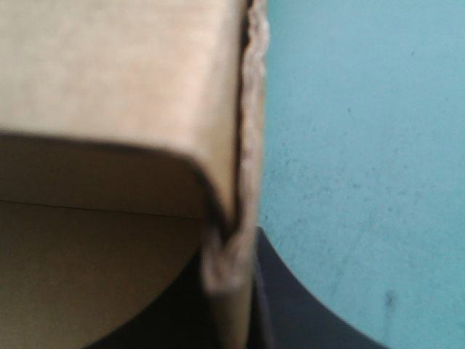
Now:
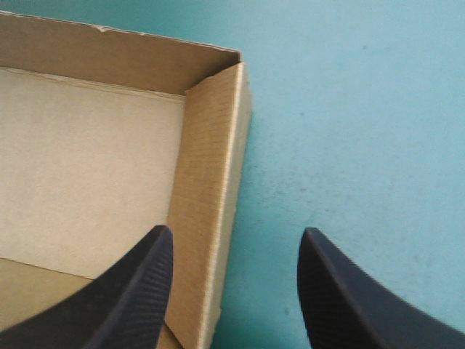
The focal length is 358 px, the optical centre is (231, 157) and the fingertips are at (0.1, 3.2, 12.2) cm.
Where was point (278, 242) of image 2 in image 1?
[327, 247]
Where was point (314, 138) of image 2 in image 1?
[365, 133]
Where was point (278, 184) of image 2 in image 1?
[324, 179]
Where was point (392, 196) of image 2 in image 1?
out of view
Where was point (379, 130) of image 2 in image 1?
[443, 126]
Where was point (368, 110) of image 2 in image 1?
[426, 106]
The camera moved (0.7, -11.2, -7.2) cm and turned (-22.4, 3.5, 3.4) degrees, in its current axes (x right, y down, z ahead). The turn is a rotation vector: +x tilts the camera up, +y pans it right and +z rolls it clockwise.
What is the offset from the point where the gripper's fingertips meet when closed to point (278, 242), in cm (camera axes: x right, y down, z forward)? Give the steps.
Same point in image 1: (327, 247)
Lens distortion: small
Corrected for the turn = (327, 247) rotated by (22.4, -3.5, -3.4) degrees = (303, 100)
Shift in y = 100 - 242 = -142 px
Pixels from centre = 100 - 157 = -57 px
Depth = (focal length * move down - pixels from centre * move ahead) / shift = (358 * (-11.2) - (-57) * (-7.2)) / (-142) = (-4009.6 - 410.4) / (-142) = -4420 / (-142) = 31.1 cm
Right of the camera = (x - centre x) * depth / focal length = (278 - 231) * 31.1 / 358 = 4.1 cm
Down from the camera = (y - centre y) * depth / focal length = (242 - 157) * 31.1 / 358 = 7.4 cm
Offset = (right, down, depth) - fingertips = (4.1, 7.4, 31.1) - (0.1, 3.2, 12.2) = (4.0, 4.2, 18.9) cm
If I closed now, would that point be between the fingertips? no
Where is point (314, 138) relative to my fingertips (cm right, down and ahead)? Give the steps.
Same point in image 1: (365, 133)
Lens distortion: small
Corrected for the turn = (365, 133) rotated by (22.4, -3.5, -3.4) degrees = (348, -26)
Shift in y = -26 - 138 = -164 px
Pixels from centre = -26 - 157 = -183 px
Depth = (focal length * move down - pixels from centre * move ahead) / shift = (358 * (-11.2) - (-183) * (-7.2)) / (-164) = (-4009.6 - 1317.6) / (-164) = -5327.2 / (-164) = 32.5 cm
Right of the camera = (x - centre x) * depth / focal length = (314 - 231) * 32.5 / 358 = 7.5 cm
Down from the camera = (y - centre y) * depth / focal length = (138 - 157) * 32.5 / 358 = -1.7 cm
Offset = (right, down, depth) - fingertips = (7.5, -1.7, 32.5) - (0.1, 3.2, 12.2) = (7.4, -4.9, 20.3) cm
If I closed now, would that point be between the fingertips? no
